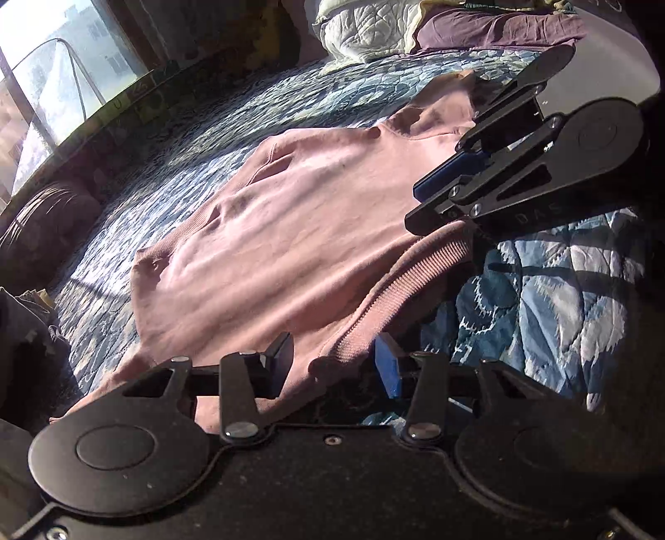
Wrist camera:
The 3D distance between the point at x=173, y=77 and the point at x=400, y=493 comes to 191.7 cm.
Along the camera's viewing axis, the point at x=400, y=493 is 4.4 cm out.
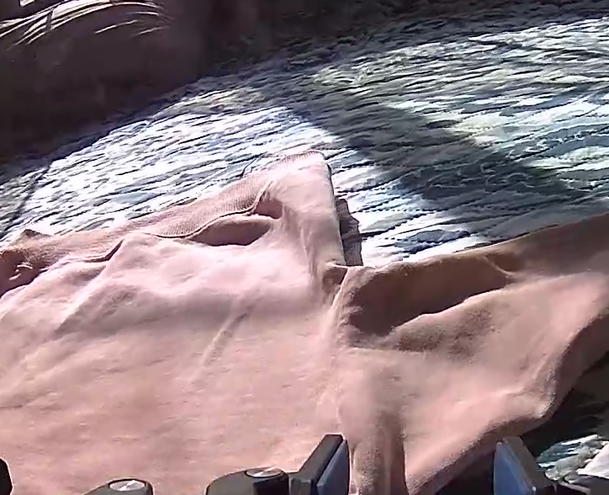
The 3D distance between the point at x=388, y=78 and the point at x=277, y=52 comes to 79.9 cm.
Along the camera's viewing axis, the point at x=540, y=178 is 39.0 cm out.
